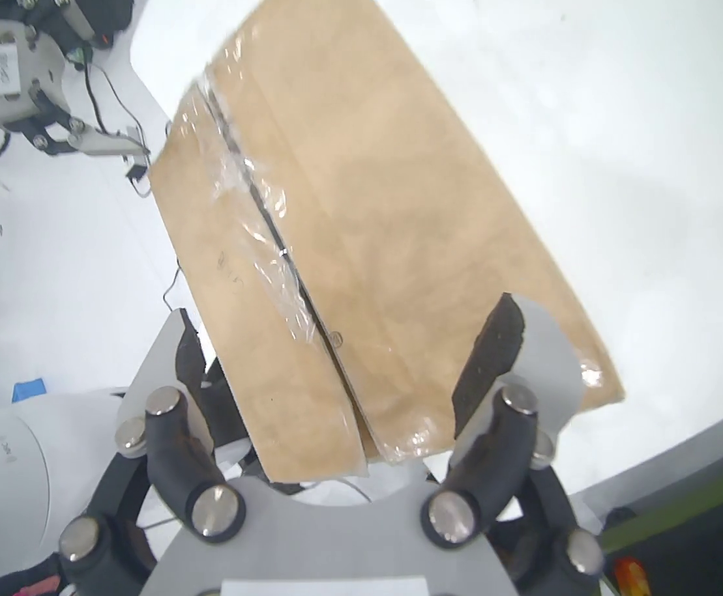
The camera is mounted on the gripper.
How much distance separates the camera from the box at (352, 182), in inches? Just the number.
6.9
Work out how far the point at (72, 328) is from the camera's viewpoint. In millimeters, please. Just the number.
2087
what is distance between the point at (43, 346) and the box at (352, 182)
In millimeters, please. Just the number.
3528
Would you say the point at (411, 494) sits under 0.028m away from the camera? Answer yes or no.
no
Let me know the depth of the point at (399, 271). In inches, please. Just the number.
6.4
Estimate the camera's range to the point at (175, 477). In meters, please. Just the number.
0.061
